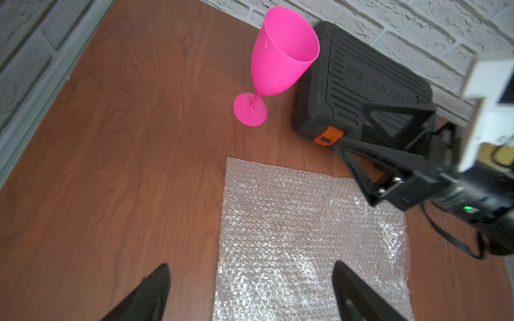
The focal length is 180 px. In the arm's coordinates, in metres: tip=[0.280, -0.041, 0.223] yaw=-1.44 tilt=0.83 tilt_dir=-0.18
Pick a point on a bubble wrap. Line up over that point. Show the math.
Bubble wrap: pixel (306, 236)
Spot straight below the gripper: (211, 240)
Offset right in the image ≈ 0.171 m
Offset up in the image ≈ 0.004 m
Image right, in the arm's axes = (cos(yaw), sin(yaw)) = (cos(-1.44), sin(-1.44)) = (0.130, -0.991)
Image up, in the arm's axes = (-sin(yaw), cos(yaw)) = (0.991, 0.130)
Move = offset right × image right + offset up × image up = 0.171 × (0.130, -0.991) + 0.004 × (0.991, 0.130) = (0.026, -0.169) m
New position = tip + move = (0.280, -0.041) + (0.026, -0.169) = (0.306, -0.210) m
Distance to move = √(0.026² + (-0.169)²) = 0.171 m
Lined up already (within 0.02 m)? 0.171 ≥ 0.02, so no
